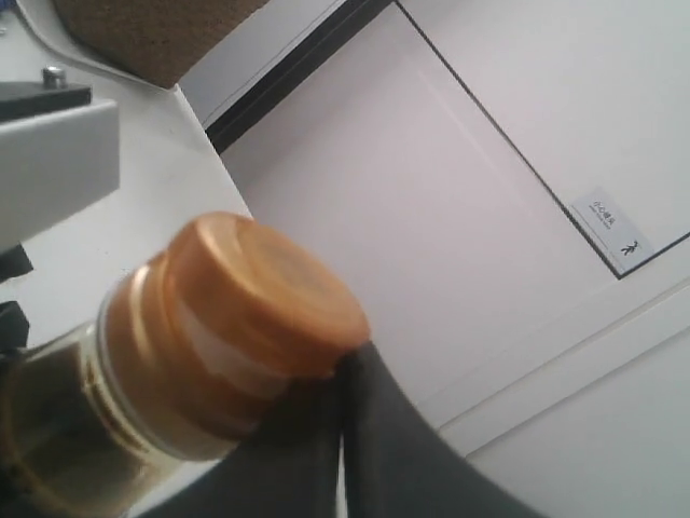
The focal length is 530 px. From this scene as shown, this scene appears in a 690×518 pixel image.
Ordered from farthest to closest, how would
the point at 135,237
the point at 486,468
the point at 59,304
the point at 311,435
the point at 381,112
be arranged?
the point at 381,112, the point at 486,468, the point at 135,237, the point at 59,304, the point at 311,435

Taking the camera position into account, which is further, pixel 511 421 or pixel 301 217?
pixel 301 217

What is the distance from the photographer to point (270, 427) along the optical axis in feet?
0.259

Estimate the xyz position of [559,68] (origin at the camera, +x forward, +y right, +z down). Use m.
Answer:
(1.051, 0.422, -0.328)

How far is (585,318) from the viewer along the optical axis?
99.1 cm

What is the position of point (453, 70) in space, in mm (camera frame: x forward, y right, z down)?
(1142, 235, -354)

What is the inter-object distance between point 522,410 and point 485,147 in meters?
0.521

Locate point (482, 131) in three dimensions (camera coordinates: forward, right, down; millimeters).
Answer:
(1102, 287, -217)

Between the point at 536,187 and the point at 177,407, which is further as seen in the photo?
the point at 536,187

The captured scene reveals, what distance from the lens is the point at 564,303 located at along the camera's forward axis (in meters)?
1.007

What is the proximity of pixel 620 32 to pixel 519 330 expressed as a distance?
0.595 meters

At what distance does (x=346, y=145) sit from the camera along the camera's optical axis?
1.230 meters

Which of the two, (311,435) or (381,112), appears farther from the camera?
(381,112)

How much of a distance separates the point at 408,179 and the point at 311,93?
338mm

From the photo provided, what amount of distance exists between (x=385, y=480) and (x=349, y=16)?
1236mm

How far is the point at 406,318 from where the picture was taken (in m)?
1.119

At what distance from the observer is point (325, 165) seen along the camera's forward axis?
124.8cm

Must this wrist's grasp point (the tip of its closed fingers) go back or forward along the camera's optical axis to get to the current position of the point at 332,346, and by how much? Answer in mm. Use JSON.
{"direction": "back", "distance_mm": 20}

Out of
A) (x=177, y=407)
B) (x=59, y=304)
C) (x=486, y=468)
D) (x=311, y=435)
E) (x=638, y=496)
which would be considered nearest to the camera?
(x=311, y=435)

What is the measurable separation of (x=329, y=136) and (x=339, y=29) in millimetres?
237

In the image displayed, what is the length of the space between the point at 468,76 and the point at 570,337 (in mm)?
564

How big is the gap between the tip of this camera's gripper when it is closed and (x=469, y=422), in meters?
1.012

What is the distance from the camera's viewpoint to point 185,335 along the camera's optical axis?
0.096 meters

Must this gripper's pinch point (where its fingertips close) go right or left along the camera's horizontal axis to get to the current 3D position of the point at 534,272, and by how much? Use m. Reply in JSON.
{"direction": "right", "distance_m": 0.369}

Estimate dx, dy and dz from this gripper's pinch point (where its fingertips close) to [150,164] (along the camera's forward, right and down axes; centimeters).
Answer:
(49.3, -22.1, -11.4)

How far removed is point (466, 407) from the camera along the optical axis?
1.052m

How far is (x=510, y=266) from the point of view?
3.447 ft
